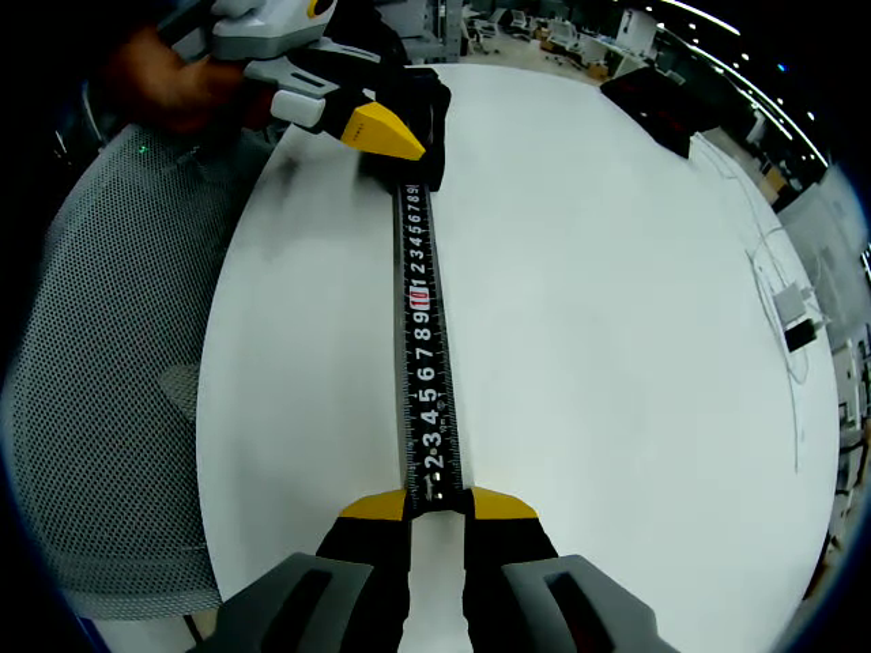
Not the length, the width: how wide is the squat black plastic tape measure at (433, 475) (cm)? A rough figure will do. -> Around 2 centimetres, I'd say.
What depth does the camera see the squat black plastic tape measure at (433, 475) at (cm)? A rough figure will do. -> It's roughly 11 centimetres from the lens.
